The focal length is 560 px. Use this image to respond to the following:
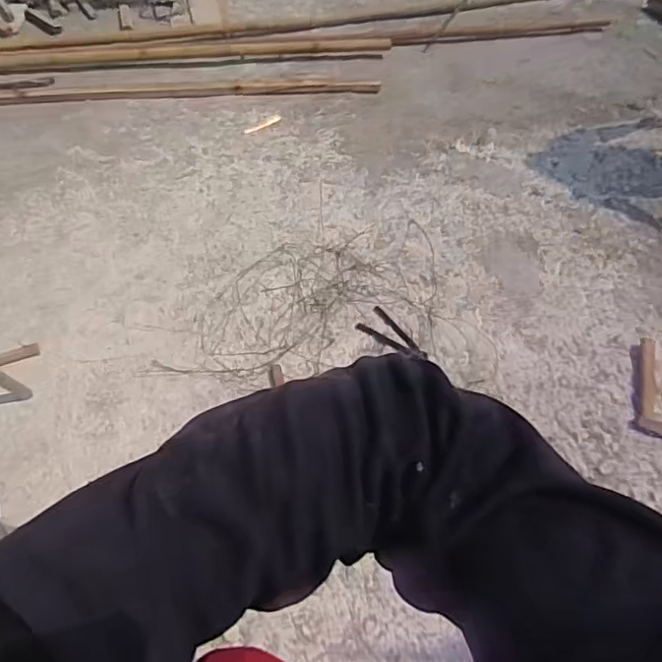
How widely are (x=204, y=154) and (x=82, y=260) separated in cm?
71.0

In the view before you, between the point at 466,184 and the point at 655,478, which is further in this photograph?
the point at 466,184

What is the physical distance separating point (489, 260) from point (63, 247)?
1574 millimetres

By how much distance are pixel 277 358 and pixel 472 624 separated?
1517mm

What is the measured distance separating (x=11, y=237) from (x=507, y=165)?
2030mm

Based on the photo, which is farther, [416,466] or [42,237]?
[42,237]

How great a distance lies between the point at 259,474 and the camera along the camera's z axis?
22.9 cm

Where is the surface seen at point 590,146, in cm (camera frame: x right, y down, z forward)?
(108.4, -78.5, 244.9)

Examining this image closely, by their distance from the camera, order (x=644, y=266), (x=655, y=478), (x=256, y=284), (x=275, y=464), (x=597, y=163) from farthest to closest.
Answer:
(x=597, y=163) > (x=644, y=266) > (x=256, y=284) > (x=655, y=478) > (x=275, y=464)

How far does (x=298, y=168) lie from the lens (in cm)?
232.4

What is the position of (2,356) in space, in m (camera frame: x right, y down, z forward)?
(-1.040, 0.081, 1.688)

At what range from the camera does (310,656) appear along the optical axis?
131.7 cm

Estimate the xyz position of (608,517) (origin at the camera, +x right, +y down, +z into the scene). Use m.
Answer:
(0.112, 0.076, 0.245)

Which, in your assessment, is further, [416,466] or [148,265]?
[148,265]

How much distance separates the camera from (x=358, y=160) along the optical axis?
2343 millimetres

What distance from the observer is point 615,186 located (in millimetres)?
2332

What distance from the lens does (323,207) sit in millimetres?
2170

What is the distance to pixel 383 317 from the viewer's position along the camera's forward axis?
1864 mm

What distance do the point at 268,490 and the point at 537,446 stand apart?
0.13 m

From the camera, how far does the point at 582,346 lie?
188.4 cm

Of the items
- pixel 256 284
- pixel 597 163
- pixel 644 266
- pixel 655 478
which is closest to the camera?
pixel 655 478

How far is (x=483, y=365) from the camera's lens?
180.5cm

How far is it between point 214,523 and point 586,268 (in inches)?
83.28
